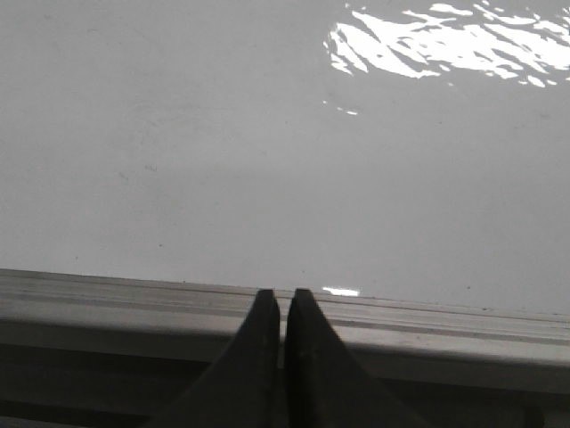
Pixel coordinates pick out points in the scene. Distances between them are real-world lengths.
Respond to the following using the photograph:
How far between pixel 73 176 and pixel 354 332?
0.13 meters

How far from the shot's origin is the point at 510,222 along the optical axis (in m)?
0.17

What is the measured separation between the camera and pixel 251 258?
0.561 ft

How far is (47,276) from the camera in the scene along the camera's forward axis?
0.548ft

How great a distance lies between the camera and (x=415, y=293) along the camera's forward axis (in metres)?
0.17

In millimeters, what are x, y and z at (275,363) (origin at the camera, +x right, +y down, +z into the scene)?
(-2, 31, 83)

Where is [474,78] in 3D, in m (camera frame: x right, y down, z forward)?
(0.075, -0.047, 0.176)

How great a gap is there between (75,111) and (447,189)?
15.3 cm

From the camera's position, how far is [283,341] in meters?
0.11

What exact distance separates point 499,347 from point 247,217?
0.335 ft

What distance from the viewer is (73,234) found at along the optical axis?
0.18 m

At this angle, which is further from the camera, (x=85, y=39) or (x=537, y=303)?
(x=85, y=39)

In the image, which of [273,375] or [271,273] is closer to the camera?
[273,375]

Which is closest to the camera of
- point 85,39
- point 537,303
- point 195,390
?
point 195,390

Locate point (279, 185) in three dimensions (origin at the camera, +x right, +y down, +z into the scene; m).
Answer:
(-0.003, -0.004, 0.174)

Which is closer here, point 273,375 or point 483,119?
point 273,375

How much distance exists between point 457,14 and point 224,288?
0.469 ft

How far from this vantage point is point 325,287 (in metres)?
0.17

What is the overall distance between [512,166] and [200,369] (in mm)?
139

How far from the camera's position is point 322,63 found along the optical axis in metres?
0.18

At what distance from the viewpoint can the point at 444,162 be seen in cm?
17.2

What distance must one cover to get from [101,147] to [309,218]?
8.9cm

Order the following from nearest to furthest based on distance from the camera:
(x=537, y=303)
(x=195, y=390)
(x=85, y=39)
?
(x=195, y=390)
(x=537, y=303)
(x=85, y=39)
